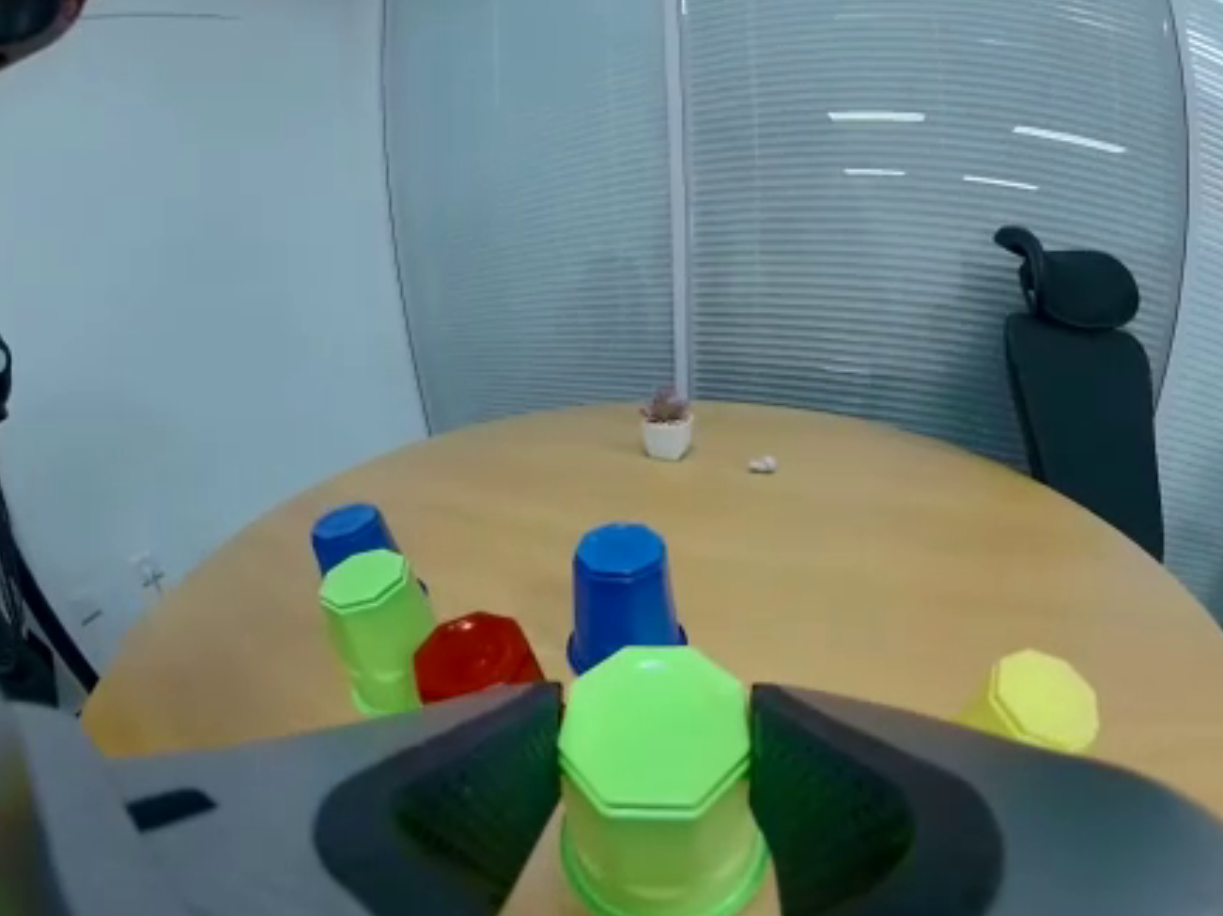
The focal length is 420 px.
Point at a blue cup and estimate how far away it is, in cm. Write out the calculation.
Location: (624, 562)
Endpoints: (575, 602), (669, 581)
Size in the image = √((669 − 575)² + (602 − 581)²) = 96 px
Physical size ≈ 5.0 cm
Depth = focal length × physical size ÷ size in the image = 420 × 5.0 ÷ 96 = 21.9 cm
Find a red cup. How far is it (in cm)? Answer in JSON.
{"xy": [472, 652], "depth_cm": 15.4}
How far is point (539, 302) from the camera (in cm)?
113.8
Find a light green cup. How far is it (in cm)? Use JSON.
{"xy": [373, 601], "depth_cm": 18.2}
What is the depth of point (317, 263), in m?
1.157
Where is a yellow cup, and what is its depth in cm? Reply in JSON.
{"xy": [1013, 714], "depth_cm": 11.2}
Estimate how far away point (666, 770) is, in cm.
9.3
